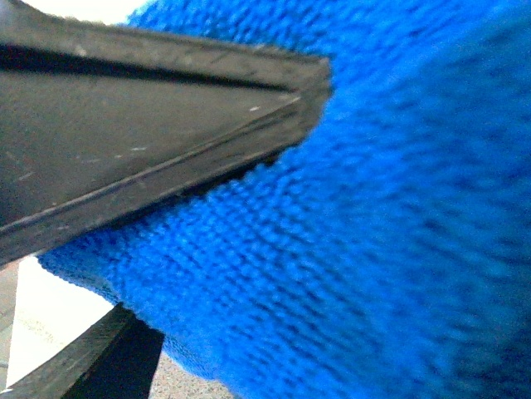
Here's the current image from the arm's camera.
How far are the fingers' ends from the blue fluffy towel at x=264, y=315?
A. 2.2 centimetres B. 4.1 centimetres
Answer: B
